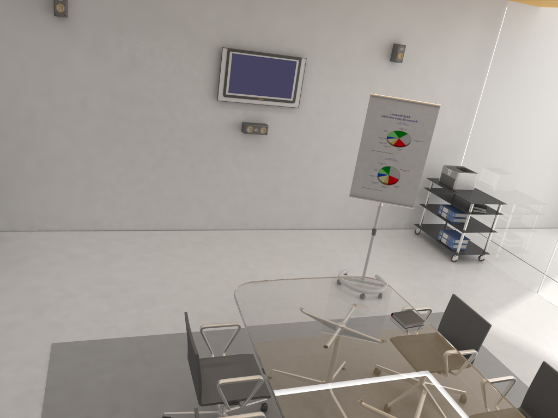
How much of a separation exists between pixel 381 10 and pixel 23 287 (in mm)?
4932

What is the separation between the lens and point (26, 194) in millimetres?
5315

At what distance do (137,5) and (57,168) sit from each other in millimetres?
1958

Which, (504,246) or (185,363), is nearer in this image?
(185,363)

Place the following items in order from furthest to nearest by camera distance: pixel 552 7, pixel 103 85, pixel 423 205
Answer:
pixel 423 205 → pixel 552 7 → pixel 103 85

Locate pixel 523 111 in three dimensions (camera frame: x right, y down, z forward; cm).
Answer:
(306, -122, 606)

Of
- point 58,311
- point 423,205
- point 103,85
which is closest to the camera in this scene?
point 58,311

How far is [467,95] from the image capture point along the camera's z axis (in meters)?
6.67

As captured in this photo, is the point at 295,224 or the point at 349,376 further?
the point at 295,224

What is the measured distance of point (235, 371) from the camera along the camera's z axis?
317cm

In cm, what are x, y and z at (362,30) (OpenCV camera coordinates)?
(101, -216, 583)

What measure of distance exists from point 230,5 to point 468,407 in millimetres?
4467

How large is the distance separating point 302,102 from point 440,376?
3849 millimetres

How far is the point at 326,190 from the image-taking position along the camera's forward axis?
6537 millimetres

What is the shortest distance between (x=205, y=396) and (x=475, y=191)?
498 centimetres

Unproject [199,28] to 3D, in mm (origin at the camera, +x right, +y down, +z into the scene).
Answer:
(-863, -1960, 5226)

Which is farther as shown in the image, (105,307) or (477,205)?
(477,205)

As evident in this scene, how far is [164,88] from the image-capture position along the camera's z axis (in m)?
5.35

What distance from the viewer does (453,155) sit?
7.00 meters

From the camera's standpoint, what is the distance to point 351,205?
22.2 ft

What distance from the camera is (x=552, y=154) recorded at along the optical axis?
5664 mm

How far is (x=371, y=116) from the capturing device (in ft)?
15.3

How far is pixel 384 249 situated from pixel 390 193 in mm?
1707
